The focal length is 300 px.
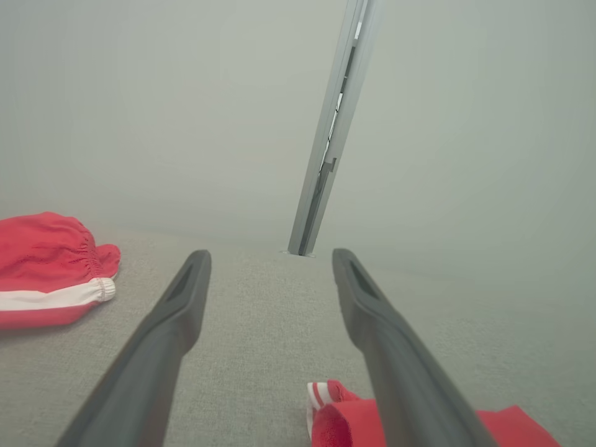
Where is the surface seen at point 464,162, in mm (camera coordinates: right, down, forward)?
(395, -144, 759)

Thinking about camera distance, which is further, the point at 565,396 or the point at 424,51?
the point at 424,51

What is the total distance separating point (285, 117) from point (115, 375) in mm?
678

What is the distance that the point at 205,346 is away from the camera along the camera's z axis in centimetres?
25.8

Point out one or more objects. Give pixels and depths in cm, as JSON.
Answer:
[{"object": "folded red garment", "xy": [338, 419], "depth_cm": 17.2}]

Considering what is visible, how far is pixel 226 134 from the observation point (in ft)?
2.23

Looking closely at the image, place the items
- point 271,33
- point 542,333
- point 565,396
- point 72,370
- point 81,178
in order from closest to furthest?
point 72,370 → point 565,396 → point 542,333 → point 271,33 → point 81,178

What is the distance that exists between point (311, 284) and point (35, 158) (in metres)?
0.71

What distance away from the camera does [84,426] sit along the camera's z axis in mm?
46

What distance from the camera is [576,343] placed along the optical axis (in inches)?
16.95

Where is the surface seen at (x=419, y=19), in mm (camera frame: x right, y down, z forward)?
(248, -417, 645)

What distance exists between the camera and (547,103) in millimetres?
725

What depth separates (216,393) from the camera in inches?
8.67

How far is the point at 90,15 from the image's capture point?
0.57 m

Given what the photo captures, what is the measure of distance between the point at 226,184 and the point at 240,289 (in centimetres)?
41.6

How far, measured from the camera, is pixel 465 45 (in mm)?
669

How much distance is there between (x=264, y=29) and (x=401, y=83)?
31.1 centimetres

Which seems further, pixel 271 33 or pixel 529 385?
pixel 271 33
